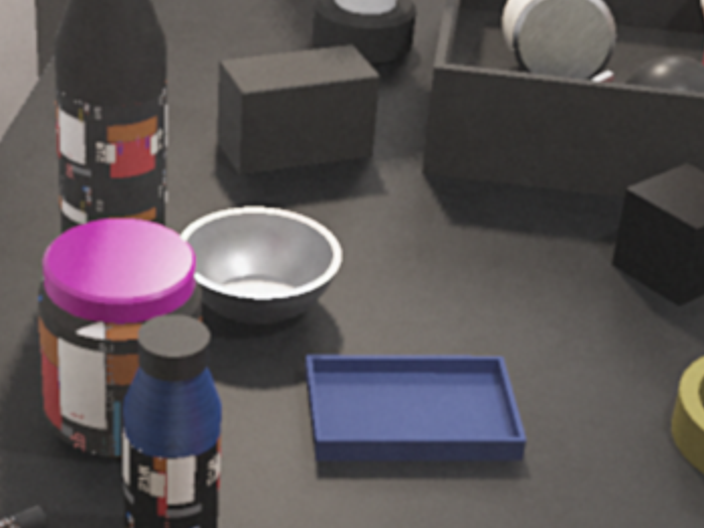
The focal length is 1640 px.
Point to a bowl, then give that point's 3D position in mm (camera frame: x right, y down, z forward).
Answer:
(261,262), at (-52, -1, 946)

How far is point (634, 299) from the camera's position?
0.957 metres

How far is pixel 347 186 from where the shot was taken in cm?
104.2

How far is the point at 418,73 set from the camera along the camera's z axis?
1182 millimetres

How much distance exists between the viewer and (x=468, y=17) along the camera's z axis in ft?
4.135

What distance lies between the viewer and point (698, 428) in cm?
82.3

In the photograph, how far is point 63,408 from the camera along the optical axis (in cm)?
79.1

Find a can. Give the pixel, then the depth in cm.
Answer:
[559,29], 107.0 cm
